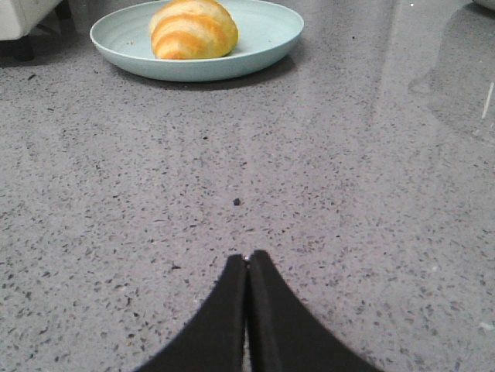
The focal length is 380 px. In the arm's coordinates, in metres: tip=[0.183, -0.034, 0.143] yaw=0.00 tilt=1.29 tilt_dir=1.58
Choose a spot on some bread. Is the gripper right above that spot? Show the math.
Bread: pixel (188, 29)
Spot straight below the gripper: (258, 349)
Offset right in the picture ≈ -0.048 m
Offset up in the picture ≈ 0.261 m
Picture right, in the arm's axes = (cos(yaw), sin(yaw)) = (cos(0.00), sin(0.00)) = (1.000, 0.000)
Picture up, in the arm's axes = (-sin(yaw), cos(yaw)) = (0.000, 1.000)
Move = offset right · picture right + offset up · picture up = -0.048 · (1.000, 0.000) + 0.261 · (0.000, 1.000) = (-0.048, 0.261) m
Goal = tip + move = (0.183, -0.034) + (-0.048, 0.261) = (0.135, 0.227) m
Length of the move = √((-0.048)² + 0.261²) = 0.265 m
Lined up (within 0.02 m)? 0.265 ≥ 0.02, so no
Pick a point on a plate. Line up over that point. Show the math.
Plate: pixel (271, 27)
Spot straight below the gripper: (258, 349)
Offset right in the picture ≈ 0.028 m
Offset up in the picture ≈ 0.350 m
Picture right, in the arm's axes = (cos(yaw), sin(yaw)) = (cos(0.00), sin(0.00)) = (1.000, 0.000)
Picture up, in the arm's axes = (-sin(yaw), cos(yaw)) = (0.000, 1.000)
Move = offset right · picture right + offset up · picture up = 0.028 · (1.000, 0.000) + 0.350 · (0.000, 1.000) = (0.028, 0.350) m
Goal = tip + move = (0.183, -0.034) + (0.028, 0.350) = (0.211, 0.316) m
Length of the move = √(0.028² + 0.350²) = 0.351 m
Lined up before moving (within 0.02 m)? 0.351 ≥ 0.02, so no
